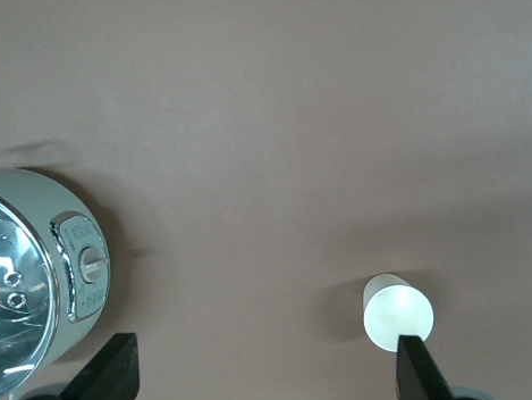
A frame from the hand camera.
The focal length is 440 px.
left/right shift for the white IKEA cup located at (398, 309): right by 0.125 m
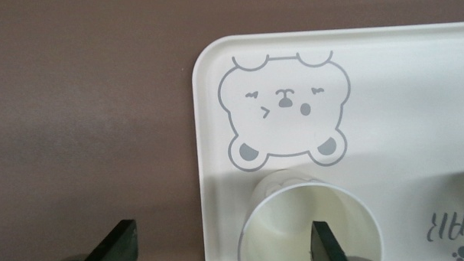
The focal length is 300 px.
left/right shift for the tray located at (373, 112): right by 0.114 m
